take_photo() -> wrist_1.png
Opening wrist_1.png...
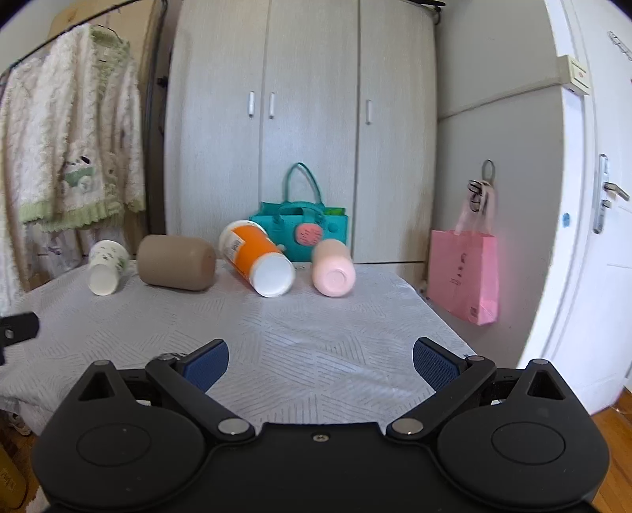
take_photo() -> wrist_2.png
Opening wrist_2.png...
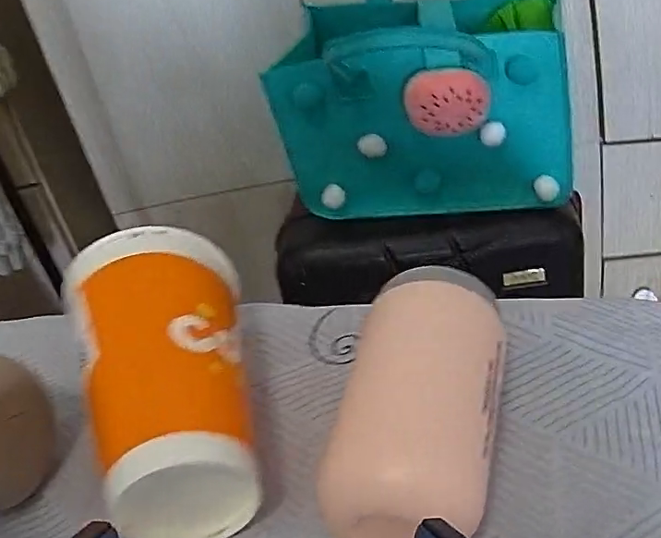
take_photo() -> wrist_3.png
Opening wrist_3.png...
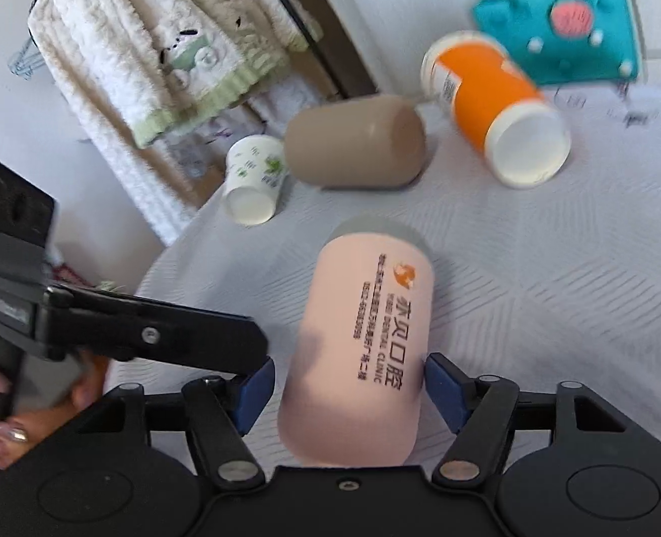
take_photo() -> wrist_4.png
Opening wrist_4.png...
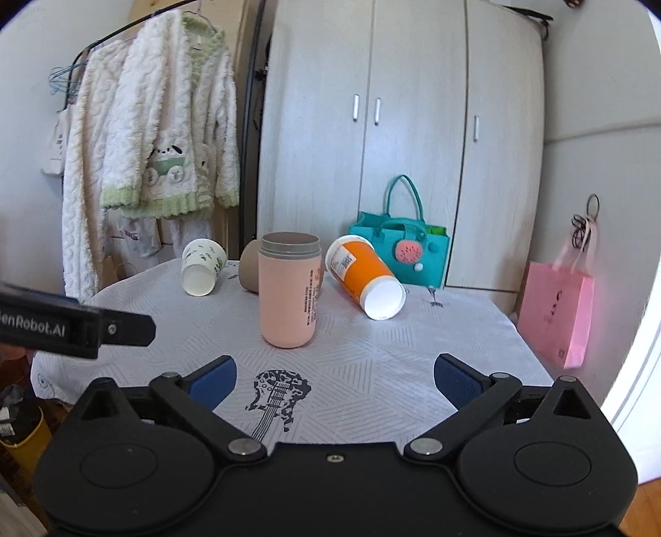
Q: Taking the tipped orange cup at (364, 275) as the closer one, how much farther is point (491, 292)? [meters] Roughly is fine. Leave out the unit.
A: 0.72
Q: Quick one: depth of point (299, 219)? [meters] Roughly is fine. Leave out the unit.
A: 1.06
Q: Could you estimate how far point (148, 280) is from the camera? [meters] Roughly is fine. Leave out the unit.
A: 0.43
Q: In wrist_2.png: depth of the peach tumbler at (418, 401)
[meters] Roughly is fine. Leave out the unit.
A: 0.24
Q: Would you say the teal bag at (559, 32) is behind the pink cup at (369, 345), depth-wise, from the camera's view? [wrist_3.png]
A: yep
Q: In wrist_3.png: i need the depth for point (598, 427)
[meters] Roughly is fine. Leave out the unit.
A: 0.06
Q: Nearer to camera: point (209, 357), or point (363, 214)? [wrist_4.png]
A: point (209, 357)
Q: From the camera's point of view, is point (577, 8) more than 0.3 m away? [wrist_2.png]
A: yep
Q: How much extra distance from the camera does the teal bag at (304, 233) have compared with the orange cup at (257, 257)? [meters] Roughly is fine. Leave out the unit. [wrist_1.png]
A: 0.47
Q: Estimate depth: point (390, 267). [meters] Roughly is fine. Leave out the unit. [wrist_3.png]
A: 0.15
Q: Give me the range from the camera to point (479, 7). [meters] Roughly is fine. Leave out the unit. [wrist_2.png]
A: 0.74
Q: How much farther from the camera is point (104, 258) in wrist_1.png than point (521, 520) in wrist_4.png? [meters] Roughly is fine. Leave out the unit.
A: 0.32
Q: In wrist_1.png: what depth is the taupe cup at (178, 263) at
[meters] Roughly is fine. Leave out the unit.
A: 0.37
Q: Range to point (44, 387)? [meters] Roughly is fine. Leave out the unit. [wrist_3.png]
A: 0.13
